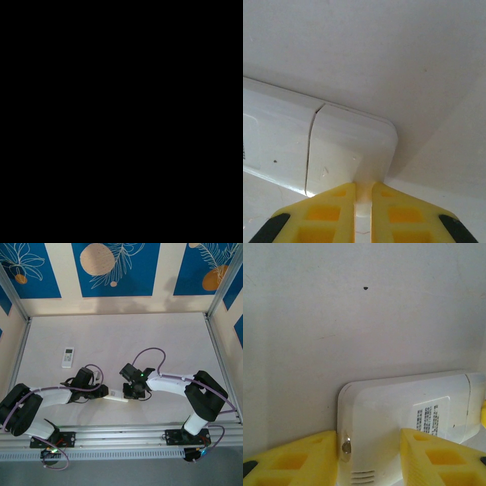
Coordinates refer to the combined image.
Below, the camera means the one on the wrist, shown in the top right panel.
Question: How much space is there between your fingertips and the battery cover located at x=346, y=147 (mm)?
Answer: 26 millimetres

